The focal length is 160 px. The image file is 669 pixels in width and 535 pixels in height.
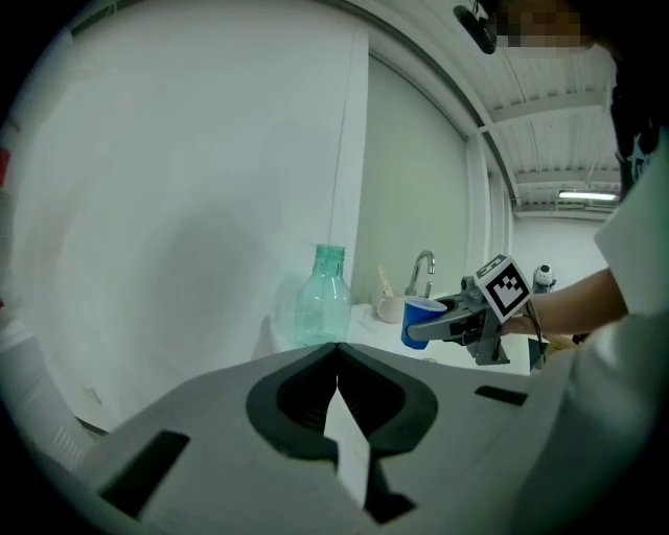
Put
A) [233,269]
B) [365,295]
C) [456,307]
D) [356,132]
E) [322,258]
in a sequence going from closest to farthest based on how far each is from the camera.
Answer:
[456,307], [322,258], [233,269], [356,132], [365,295]

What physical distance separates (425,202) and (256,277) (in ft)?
3.550

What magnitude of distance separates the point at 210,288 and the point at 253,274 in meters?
0.116

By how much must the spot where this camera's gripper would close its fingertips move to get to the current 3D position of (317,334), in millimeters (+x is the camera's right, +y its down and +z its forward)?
(-46, 96, 212)

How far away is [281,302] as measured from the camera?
1.371ft

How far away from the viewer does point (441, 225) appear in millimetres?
1057

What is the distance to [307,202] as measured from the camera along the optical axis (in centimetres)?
42.0

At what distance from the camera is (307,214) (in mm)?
425

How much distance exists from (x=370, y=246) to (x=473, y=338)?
23.45 inches

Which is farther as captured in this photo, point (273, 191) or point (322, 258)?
point (273, 191)

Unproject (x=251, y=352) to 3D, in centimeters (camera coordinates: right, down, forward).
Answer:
(-24.0, 25.1, 38.9)

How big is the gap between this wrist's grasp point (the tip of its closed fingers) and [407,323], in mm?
163

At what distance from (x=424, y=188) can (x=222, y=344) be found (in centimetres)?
130.5

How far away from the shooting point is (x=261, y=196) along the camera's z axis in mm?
365

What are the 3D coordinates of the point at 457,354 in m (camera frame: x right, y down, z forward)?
(0.510, 0.373, 0.508)

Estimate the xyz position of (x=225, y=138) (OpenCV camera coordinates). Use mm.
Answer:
(-288, -335, 296)

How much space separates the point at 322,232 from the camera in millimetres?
450

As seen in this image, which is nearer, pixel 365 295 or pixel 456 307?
pixel 456 307

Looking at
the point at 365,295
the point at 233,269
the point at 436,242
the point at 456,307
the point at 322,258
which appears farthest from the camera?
the point at 436,242

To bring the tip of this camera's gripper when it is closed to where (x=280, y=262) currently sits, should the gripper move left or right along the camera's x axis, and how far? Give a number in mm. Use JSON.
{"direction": "left", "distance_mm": 153}

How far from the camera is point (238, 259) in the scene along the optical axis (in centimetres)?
35.8

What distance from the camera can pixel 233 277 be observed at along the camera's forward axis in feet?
1.167

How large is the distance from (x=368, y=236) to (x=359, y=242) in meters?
0.063

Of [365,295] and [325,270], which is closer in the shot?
[325,270]

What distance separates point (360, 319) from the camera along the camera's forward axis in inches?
20.24

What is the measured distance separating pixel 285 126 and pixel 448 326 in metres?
0.600

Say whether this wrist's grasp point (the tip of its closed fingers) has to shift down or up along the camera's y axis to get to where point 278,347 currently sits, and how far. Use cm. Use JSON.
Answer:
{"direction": "down", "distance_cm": 11.9}
